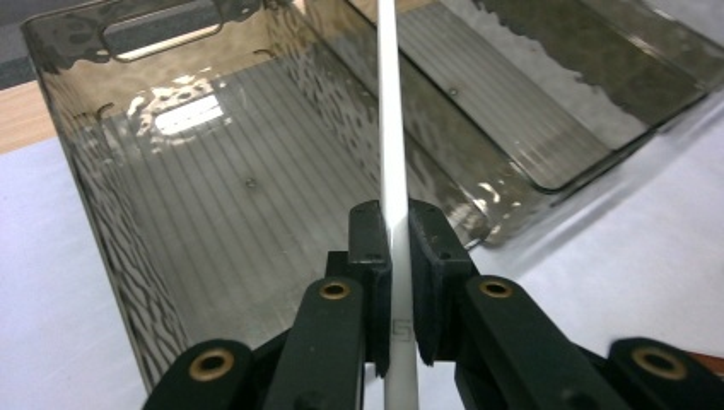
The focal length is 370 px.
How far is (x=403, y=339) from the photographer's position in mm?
86

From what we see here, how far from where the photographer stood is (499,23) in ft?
1.110

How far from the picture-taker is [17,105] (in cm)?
30.0

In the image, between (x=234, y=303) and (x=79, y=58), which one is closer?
(x=234, y=303)

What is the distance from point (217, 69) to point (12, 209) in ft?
0.574

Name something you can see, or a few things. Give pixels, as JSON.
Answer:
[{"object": "white chopstick", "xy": [390, 128]}]

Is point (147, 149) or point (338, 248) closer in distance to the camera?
point (338, 248)

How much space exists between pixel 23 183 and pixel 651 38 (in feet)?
1.524

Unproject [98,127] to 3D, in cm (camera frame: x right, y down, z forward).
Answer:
(-19.7, -5.9, 27.5)

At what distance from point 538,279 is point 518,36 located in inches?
8.54

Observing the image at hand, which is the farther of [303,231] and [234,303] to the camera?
[303,231]

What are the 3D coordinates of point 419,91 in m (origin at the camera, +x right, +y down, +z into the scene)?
(0.036, -0.072, 0.232)

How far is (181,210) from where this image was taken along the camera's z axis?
0.246m

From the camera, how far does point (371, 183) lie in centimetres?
26.7

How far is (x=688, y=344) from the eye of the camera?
0.227 metres

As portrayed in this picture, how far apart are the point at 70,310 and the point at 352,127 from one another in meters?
0.202

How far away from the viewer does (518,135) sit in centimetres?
29.9

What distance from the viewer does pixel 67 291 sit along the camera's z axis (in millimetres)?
216
